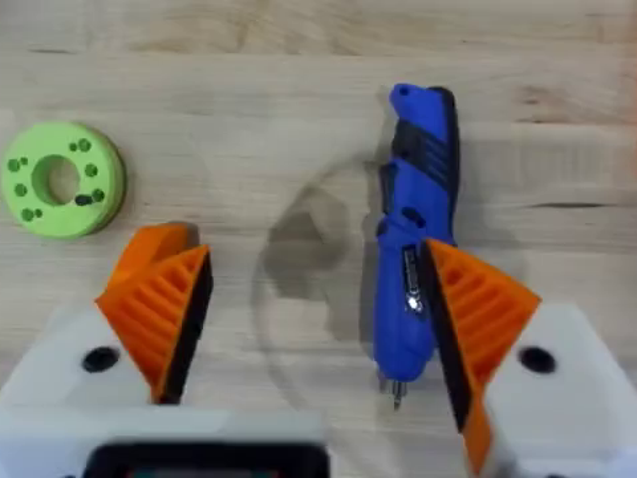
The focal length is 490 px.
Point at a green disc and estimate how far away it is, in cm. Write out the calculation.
Location: (52, 144)
Edge pixels: (1, 179), (124, 179)
Apparent span = 124 − 1 = 123 px
Physical span ≈ 9.1 cm
Distance from the camera = focal length × physical span / apparent span = 490 × 9.1 / 123 = 36.3 cm
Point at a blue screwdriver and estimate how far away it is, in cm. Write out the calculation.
Location: (421, 173)
Edge pixels: (410, 381), (423, 87)
Apparent span = √((423 − 410)² + (381 − 87)²) = 294 px
Physical span ≈ 19.9 cm
Distance from the camera = focal length × physical span / apparent span = 490 × 19.9 / 294 = 33.2 cm
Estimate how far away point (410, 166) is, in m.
0.328
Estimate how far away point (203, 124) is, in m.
0.373
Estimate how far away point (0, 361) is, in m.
0.398
